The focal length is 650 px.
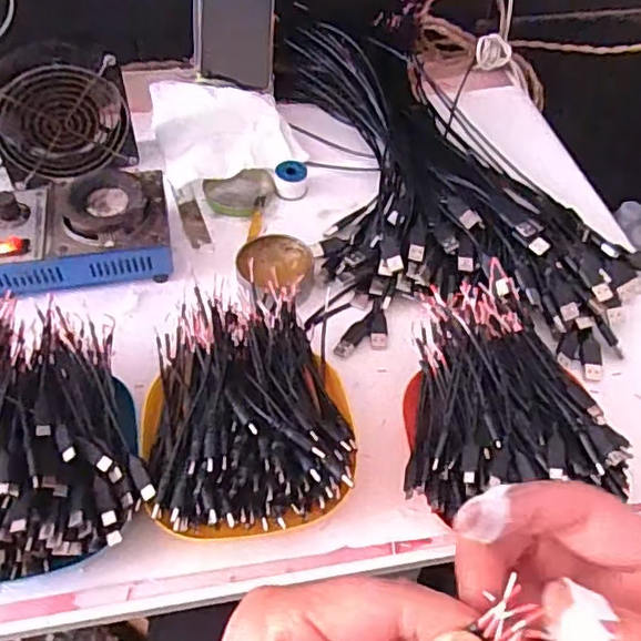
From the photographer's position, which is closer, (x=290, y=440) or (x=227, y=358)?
(x=290, y=440)

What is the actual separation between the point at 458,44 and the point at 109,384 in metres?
0.57

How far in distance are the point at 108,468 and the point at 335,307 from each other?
22.9cm

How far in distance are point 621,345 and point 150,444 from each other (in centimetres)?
36.8

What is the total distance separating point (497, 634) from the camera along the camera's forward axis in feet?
0.60

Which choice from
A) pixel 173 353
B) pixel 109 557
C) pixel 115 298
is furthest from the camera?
pixel 115 298

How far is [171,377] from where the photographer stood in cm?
44.8

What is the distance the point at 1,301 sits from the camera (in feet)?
1.52

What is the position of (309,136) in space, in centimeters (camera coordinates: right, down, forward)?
(-1.1, -18.8, 66.4)

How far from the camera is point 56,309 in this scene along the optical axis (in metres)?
0.47

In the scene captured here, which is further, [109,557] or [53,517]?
[109,557]

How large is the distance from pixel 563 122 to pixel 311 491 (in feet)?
2.94

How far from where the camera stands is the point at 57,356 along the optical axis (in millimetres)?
434

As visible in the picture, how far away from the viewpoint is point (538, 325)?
1.715 ft

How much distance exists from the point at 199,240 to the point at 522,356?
0.987ft

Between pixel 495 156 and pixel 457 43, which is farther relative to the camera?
pixel 457 43

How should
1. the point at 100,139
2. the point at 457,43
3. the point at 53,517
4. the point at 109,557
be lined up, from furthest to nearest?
the point at 457,43
the point at 100,139
the point at 109,557
the point at 53,517

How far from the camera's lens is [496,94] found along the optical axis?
0.71m

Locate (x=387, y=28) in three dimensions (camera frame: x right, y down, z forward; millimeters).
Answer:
(75, -327, 725)

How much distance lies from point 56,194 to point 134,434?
0.787 ft

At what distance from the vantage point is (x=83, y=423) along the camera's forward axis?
0.40 metres

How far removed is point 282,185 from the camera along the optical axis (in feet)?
2.04

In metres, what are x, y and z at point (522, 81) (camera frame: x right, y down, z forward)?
(0.240, -0.283, 0.767)
